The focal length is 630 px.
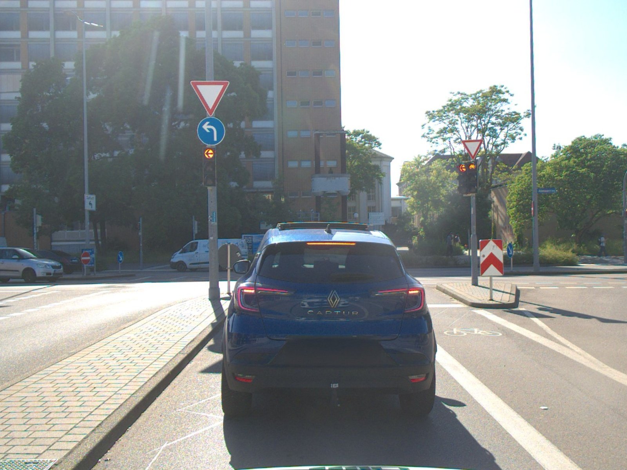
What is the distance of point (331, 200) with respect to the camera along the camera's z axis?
68.7 meters

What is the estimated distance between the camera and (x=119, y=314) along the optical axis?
40.8ft

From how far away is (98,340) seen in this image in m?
8.47

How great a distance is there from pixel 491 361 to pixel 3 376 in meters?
5.58

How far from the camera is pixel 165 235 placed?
51877 millimetres

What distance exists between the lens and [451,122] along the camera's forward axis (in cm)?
7042

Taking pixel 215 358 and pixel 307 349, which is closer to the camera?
pixel 307 349

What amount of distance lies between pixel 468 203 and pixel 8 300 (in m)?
28.1

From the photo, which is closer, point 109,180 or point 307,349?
point 307,349

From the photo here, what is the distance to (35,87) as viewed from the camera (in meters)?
50.6

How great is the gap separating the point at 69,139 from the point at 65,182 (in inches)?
206

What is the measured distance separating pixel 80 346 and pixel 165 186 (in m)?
44.8

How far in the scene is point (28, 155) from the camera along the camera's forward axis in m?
51.8

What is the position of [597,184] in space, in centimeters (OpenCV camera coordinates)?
(1871, -315, 4126)

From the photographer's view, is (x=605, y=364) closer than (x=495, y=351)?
Yes

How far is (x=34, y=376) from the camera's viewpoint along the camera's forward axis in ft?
20.6

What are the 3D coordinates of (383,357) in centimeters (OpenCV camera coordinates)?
(53, 89, 482)

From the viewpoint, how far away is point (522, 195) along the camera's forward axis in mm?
46759

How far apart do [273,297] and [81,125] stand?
197 feet

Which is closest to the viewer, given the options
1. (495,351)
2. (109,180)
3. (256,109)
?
(495,351)

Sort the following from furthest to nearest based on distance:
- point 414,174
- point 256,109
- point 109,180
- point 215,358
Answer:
point 414,174
point 256,109
point 109,180
point 215,358

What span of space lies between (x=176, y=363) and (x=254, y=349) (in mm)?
2390

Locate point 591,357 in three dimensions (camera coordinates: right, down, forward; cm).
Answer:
(350, 147, 790)
